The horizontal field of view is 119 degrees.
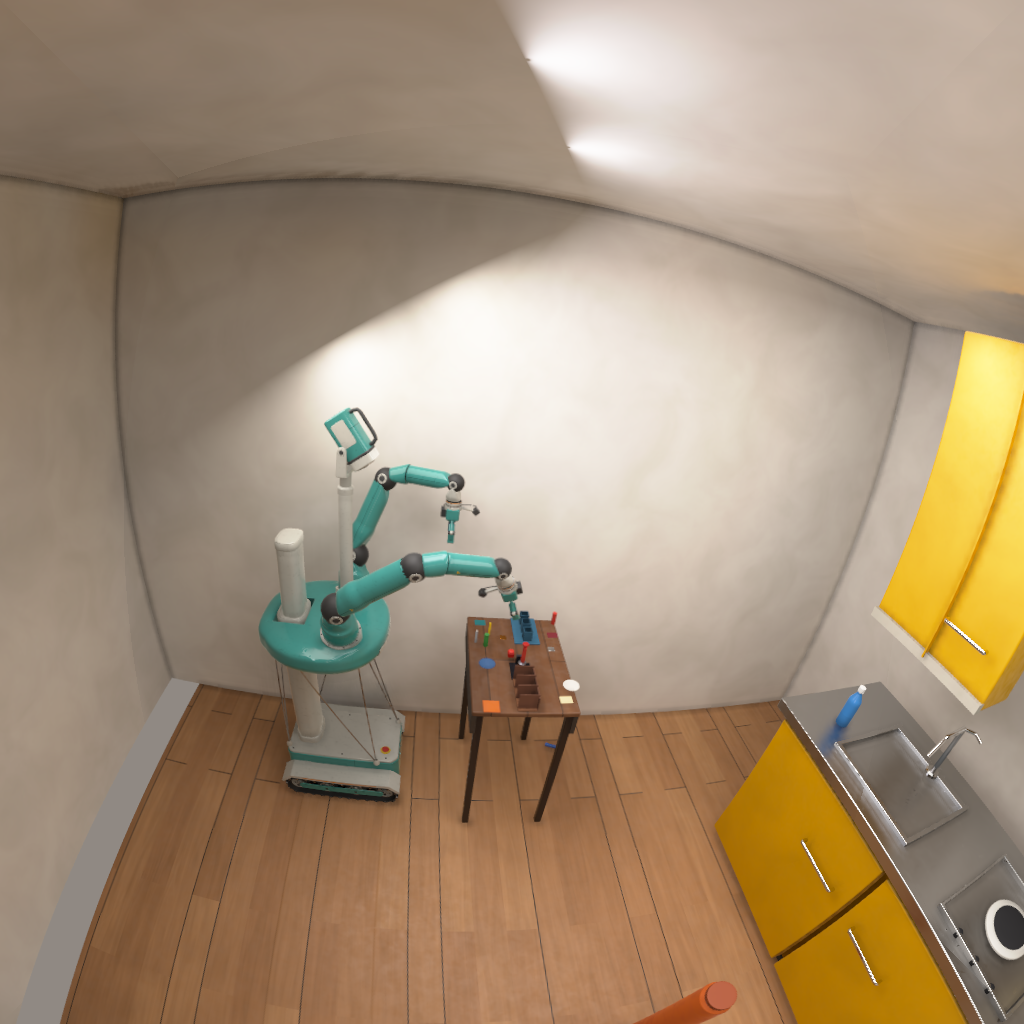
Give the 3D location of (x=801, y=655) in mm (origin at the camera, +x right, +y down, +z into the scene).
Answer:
(1918, 951, 2797)

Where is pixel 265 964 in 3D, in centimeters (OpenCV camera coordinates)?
(-91.7, 168.3, 112.0)

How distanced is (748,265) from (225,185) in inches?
88.45

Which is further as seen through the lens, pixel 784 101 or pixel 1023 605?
pixel 1023 605

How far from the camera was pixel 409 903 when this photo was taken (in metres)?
1.532

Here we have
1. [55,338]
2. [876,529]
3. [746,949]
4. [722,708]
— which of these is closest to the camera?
[55,338]

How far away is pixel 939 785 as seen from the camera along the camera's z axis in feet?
3.842

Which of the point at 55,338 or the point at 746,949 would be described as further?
the point at 746,949

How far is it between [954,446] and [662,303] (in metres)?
1.289

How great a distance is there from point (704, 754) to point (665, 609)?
94.5 cm

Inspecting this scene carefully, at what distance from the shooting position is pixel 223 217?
1521 mm

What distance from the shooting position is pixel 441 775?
220.6 cm

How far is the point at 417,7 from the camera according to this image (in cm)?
46.5

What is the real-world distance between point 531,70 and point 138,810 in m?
2.977

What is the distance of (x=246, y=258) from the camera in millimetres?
1610

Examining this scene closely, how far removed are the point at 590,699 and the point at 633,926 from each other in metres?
1.348

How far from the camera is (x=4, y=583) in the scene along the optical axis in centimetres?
107.3

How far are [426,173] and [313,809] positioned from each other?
2690 millimetres

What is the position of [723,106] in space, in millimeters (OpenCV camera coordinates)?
(406, -779, 662)

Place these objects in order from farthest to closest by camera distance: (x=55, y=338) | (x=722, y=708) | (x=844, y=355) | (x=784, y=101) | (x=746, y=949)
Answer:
(x=722, y=708), (x=844, y=355), (x=746, y=949), (x=55, y=338), (x=784, y=101)

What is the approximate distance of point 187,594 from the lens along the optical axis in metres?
2.167

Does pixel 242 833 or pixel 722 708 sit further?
pixel 722 708

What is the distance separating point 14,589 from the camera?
1.127 m
